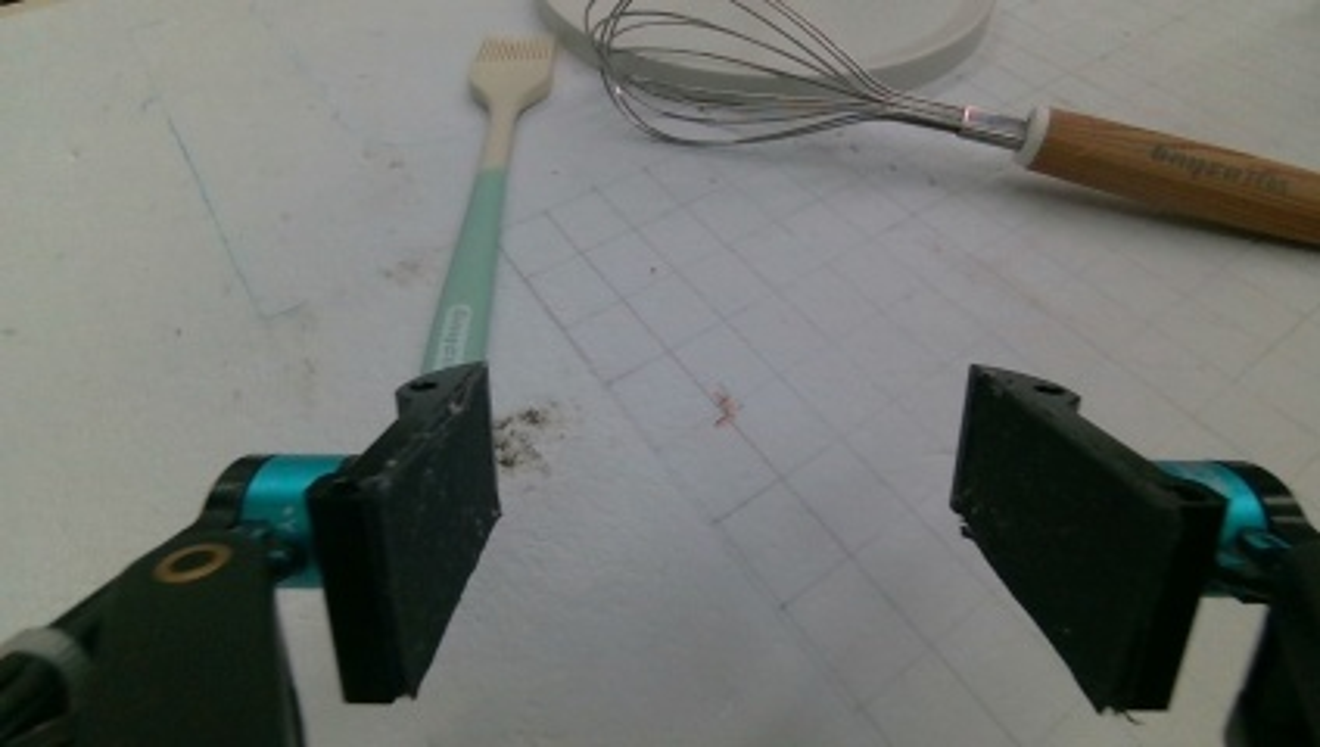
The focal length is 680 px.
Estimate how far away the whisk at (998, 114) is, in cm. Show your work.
Real span ≈ 22.6 cm
Endpoints: (595, 50), (1259, 156)
Apparent span = sqrt((1259 - 595)^2 + (156 - 50)^2) = 672 px
Depth = focal length * real span / apparent span = 680 * 22.6 / 672 = 22.9 cm
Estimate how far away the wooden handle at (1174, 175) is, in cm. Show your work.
Real span ≈ 2.0 cm
Endpoints: (1167, 207), (1183, 140)
Apparent span = sqrt((1183 - 1167)^2 + (207 - 140)^2) = 69 px
Depth = focal length * real span / apparent span = 680 * 2.0 / 69 = 19.7 cm
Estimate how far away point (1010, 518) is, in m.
0.090
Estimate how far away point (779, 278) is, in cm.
20.2
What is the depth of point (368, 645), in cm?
6.9
